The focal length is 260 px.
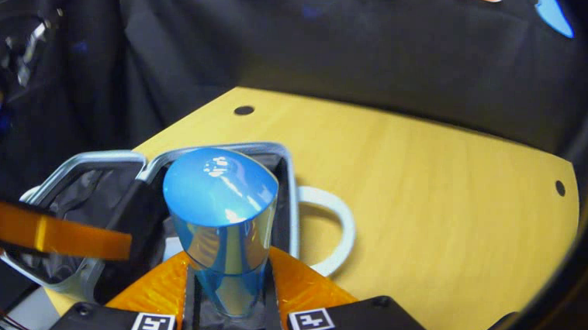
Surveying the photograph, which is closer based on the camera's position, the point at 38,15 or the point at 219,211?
the point at 219,211

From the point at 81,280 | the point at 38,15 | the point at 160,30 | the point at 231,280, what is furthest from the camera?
the point at 160,30

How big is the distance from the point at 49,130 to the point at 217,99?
599mm

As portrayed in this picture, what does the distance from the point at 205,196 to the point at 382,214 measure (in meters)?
0.337

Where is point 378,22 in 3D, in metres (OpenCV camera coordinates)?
(0.207, -0.330, 0.434)

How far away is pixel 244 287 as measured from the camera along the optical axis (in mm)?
99

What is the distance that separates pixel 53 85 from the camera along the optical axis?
46.1 centimetres

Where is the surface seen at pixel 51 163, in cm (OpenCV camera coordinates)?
(-80.9, 1.8, 54.4)

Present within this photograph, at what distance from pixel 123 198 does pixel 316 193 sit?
267 millimetres

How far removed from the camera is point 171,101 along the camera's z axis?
2.731ft

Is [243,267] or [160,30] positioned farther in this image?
[160,30]

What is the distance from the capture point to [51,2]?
30.2cm

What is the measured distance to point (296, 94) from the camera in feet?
2.187

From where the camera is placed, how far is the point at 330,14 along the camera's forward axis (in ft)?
1.494

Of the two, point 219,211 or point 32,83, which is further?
point 32,83

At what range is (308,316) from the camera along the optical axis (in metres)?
0.072

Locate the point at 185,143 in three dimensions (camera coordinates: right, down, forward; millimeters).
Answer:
(-249, -54, 529)

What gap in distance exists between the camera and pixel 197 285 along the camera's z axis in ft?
0.310

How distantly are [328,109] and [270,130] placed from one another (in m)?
0.171

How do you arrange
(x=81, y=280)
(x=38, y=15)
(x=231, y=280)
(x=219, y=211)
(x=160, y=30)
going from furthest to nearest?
(x=160, y=30) > (x=38, y=15) > (x=81, y=280) > (x=231, y=280) > (x=219, y=211)

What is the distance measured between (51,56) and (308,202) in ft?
2.795

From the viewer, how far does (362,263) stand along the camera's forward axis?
293 millimetres

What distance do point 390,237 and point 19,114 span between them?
985 millimetres
